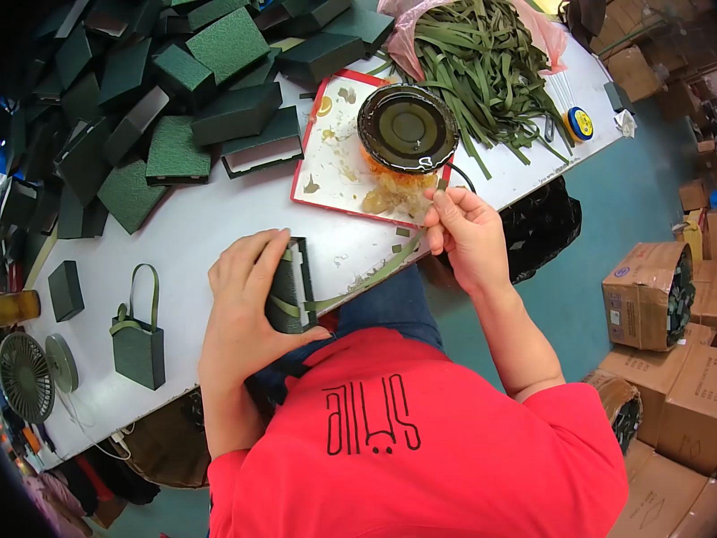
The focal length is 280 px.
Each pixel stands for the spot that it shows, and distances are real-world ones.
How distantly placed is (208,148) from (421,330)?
0.456 meters

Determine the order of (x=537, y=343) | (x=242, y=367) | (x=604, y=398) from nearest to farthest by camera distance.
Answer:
(x=242, y=367) → (x=537, y=343) → (x=604, y=398)

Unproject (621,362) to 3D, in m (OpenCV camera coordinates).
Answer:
(1.615, 0.591, 1.033)

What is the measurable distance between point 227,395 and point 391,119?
1.125 ft

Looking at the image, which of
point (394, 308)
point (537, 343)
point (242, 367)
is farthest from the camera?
point (394, 308)

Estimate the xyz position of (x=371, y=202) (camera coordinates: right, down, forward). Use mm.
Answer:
(16, -82, 334)

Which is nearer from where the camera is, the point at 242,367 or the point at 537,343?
the point at 242,367

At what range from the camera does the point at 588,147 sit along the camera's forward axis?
38.6 cm

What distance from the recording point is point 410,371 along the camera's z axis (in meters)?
0.267

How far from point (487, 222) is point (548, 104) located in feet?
1.210

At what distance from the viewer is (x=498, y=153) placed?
0.367 meters

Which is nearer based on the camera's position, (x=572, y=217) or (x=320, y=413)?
(x=320, y=413)

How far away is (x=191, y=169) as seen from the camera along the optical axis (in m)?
0.288

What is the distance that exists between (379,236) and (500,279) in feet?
0.537

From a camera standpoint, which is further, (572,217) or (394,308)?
(572,217)

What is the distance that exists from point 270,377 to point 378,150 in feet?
1.418

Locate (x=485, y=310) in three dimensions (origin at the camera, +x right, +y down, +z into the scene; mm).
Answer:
(142, 47, 285)

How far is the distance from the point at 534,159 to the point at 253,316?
477 millimetres

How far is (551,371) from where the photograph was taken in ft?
0.918

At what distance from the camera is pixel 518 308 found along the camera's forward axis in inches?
10.49

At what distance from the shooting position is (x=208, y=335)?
24.3 cm

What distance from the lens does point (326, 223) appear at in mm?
347

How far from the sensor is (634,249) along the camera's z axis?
112.1 centimetres
